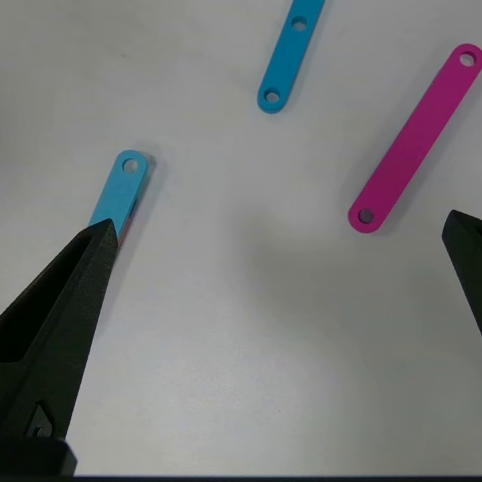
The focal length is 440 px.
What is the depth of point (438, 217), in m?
0.25
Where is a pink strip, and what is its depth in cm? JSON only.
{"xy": [402, 159], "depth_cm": 24.8}
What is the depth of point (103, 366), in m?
0.26
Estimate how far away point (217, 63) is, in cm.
27.7
